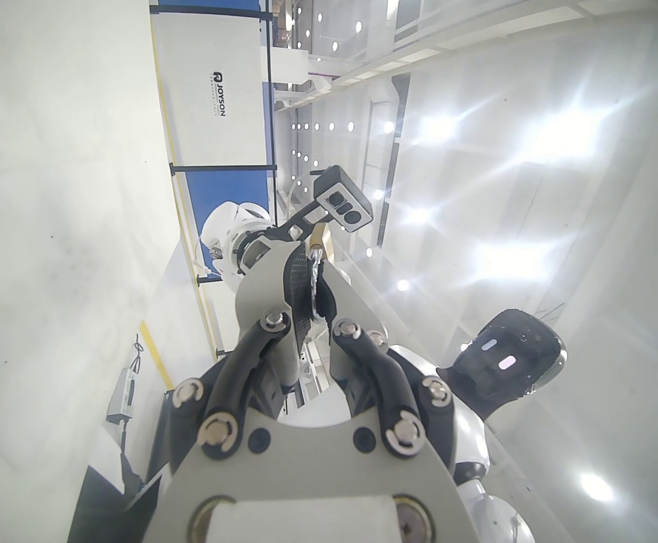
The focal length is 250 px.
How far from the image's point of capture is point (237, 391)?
0.223ft

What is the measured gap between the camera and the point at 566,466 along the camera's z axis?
3821mm

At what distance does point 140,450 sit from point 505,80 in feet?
22.779

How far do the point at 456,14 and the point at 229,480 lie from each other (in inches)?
251.14

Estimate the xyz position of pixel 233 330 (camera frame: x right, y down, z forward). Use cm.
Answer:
(-140.9, 97.1, 398.8)

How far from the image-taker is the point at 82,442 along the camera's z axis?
0.745 feet

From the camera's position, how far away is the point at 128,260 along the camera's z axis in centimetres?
36.6

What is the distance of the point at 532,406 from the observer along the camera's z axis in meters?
4.413

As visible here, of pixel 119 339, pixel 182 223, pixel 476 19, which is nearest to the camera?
pixel 119 339

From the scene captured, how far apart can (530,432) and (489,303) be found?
2.573 metres

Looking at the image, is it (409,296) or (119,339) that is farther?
(409,296)

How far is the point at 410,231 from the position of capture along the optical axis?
6111 millimetres

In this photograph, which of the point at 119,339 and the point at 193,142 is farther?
the point at 193,142

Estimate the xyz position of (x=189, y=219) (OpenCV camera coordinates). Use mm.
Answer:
(-1596, -637, 2977)

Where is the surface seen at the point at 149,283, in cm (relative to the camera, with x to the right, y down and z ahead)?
(-32.0, 2.2, 45.4)

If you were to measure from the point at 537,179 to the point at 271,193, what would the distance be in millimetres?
4856

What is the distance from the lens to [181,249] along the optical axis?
9.646 feet

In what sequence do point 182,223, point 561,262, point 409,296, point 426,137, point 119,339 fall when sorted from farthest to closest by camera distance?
point 409,296 → point 426,137 → point 561,262 → point 182,223 → point 119,339

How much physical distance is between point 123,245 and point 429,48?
610.6 centimetres

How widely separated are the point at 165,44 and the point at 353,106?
5.925 metres

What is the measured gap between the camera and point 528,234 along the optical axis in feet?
15.341

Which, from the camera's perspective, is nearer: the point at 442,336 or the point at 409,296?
the point at 442,336

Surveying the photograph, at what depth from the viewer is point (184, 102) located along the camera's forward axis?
236.0cm
